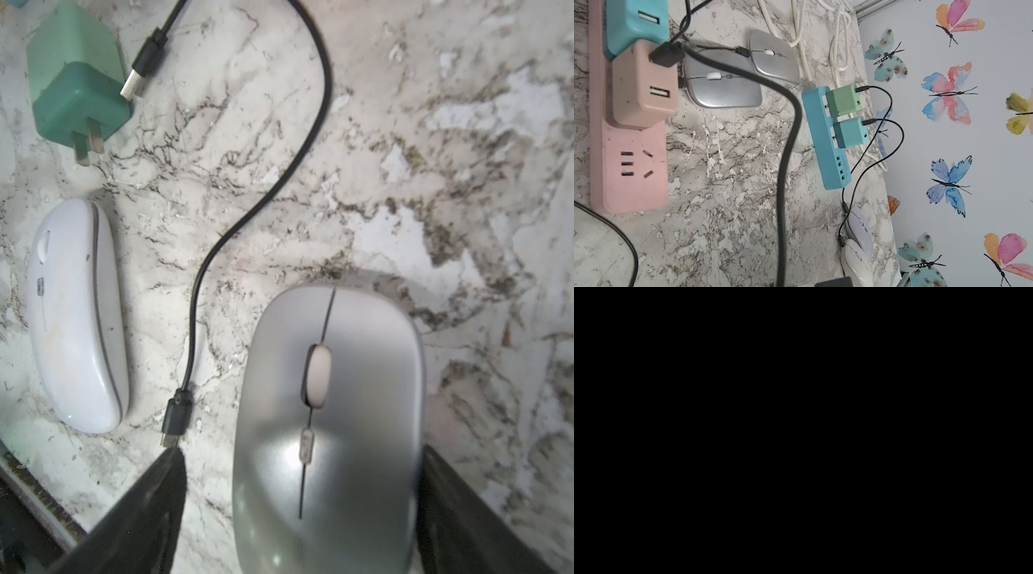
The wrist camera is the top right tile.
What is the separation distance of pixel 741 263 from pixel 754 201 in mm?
64

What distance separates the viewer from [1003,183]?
70.0 centimetres

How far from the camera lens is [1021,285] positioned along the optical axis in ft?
2.22

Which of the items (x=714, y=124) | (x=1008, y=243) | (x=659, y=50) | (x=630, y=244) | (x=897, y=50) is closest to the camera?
(x=659, y=50)

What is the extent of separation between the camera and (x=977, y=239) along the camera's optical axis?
2.365ft

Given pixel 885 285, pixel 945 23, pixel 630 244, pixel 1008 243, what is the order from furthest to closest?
pixel 945 23, pixel 1008 243, pixel 885 285, pixel 630 244

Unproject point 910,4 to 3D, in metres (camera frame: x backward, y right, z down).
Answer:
(-0.818, 0.298, -0.371)

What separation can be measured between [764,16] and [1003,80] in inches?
24.36

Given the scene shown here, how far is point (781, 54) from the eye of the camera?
376 millimetres

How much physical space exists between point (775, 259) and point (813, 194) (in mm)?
130

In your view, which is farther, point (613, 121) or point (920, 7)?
point (920, 7)

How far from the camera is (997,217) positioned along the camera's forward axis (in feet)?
2.31

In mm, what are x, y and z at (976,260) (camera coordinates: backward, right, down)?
(-721, 418, 270)

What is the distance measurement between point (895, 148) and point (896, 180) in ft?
0.29

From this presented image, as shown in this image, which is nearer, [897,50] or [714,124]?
[714,124]

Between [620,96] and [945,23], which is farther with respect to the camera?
[945,23]

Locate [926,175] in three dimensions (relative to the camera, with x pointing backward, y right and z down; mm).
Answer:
(-782, 329, 82)

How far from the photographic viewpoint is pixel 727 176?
0.913ft

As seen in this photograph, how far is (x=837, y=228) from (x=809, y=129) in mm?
166

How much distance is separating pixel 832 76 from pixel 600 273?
0.50 metres

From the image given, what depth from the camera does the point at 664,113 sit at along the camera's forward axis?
0.15 metres

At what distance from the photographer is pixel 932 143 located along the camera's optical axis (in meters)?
0.78

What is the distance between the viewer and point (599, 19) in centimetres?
16.8
